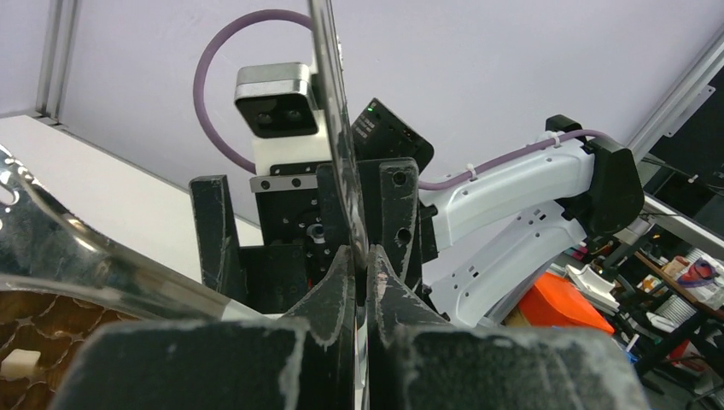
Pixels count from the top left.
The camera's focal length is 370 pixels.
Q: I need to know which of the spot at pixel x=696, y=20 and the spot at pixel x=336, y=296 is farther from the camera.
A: the spot at pixel x=696, y=20
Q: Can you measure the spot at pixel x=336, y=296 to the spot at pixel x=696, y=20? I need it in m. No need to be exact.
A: 0.85 m
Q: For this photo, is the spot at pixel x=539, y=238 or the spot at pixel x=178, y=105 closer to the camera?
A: the spot at pixel x=539, y=238
